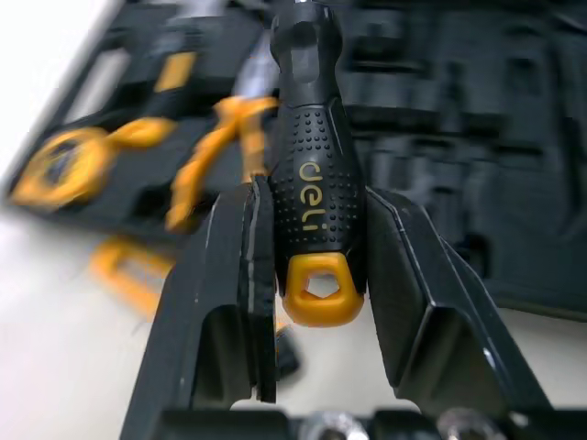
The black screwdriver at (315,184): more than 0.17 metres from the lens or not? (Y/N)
N
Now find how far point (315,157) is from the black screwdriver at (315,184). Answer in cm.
approx. 0.7 centimetres
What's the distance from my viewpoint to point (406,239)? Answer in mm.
approx. 66 millimetres
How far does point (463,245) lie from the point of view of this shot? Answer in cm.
approx. 18.5 centimetres
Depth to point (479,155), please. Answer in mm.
approx. 196 millimetres
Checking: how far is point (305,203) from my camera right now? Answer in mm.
approx. 83 millimetres
